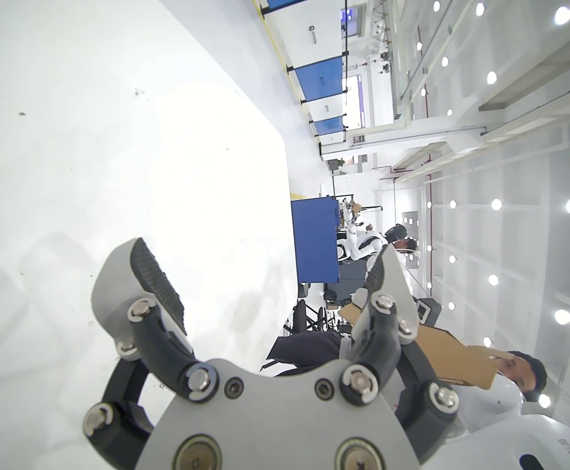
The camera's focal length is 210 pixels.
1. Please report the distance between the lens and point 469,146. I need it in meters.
Around 4.337 meters.
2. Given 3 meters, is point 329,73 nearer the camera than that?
no
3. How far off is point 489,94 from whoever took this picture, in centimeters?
Roughly 365.8 centimeters.
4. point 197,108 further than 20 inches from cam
no
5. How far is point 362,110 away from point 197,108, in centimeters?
About 691.5 centimeters apart.
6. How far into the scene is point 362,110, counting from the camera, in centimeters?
Around 578.1 centimeters.
